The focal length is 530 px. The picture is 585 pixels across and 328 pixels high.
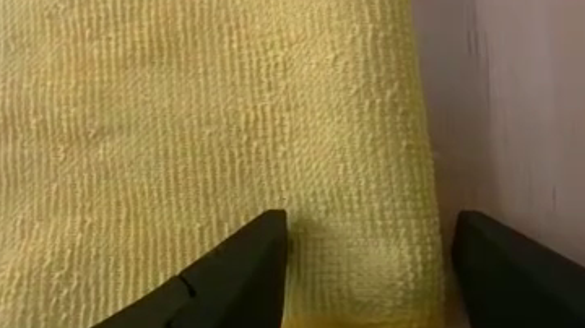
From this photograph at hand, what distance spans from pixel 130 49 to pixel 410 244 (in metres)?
0.074

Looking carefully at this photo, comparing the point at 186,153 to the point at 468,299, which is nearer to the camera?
the point at 468,299

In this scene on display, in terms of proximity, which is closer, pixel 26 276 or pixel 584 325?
pixel 584 325

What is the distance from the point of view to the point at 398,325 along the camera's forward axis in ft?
0.332

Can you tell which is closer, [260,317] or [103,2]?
[260,317]

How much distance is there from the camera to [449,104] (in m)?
0.107

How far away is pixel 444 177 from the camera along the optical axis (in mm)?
106

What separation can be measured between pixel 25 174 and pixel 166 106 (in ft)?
0.120

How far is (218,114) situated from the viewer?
0.115 metres

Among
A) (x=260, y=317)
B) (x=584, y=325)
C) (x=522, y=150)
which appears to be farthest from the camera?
(x=522, y=150)

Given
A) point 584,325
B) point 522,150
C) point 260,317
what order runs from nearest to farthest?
point 584,325 < point 260,317 < point 522,150

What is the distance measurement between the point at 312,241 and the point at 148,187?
0.038m

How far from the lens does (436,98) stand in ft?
0.352

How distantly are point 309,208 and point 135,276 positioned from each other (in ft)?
0.134

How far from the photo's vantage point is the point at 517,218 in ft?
0.335

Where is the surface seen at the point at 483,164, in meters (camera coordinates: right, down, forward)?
(0.039, 0.000, 0.104)

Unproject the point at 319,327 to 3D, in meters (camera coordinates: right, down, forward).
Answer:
(0.006, 0.033, 0.106)

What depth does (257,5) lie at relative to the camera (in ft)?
0.378

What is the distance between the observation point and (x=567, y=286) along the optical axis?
0.070 meters

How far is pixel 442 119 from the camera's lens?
107mm

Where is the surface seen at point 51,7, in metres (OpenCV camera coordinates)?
(-0.056, -0.037, 0.125)

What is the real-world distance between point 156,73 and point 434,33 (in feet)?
0.201
